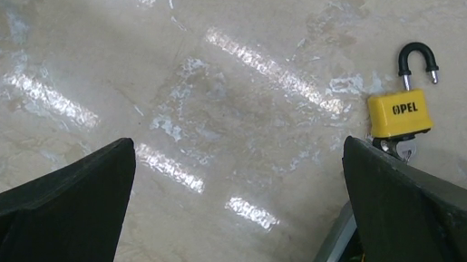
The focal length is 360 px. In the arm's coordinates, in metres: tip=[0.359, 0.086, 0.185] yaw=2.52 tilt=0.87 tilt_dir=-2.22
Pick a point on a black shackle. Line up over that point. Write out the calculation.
Black shackle: pixel (404, 73)
Spot straight below the gripper: (235, 120)
Offset right in the picture ≈ 0.147 m
Offset up in the picture ≈ 0.042 m
Picture right, in the arm's axes = (cos(yaw), sin(yaw)) = (cos(2.52), sin(2.52)) = (-0.813, 0.582)
Picture up, in the arm's axes = (-sin(yaw), cos(yaw)) = (-0.582, -0.813)
Move = offset right × picture right + offset up × picture up = 0.147 × (-0.813, 0.582) + 0.042 × (-0.582, -0.813) = (-0.144, 0.051) m
Target = tip + move = (0.359, 0.086) + (-0.144, 0.051) = (0.215, 0.137) m
Distance to move = √((-0.144)² + 0.051²) = 0.153 m
Lined up already (within 0.02 m)? 0.153 ≥ 0.02, so no
